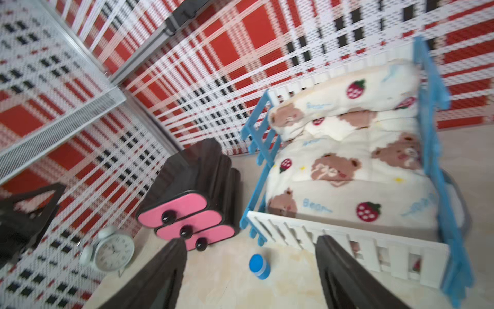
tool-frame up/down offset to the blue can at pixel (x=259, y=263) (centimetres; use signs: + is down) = 24.1
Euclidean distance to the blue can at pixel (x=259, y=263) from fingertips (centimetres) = 28.3
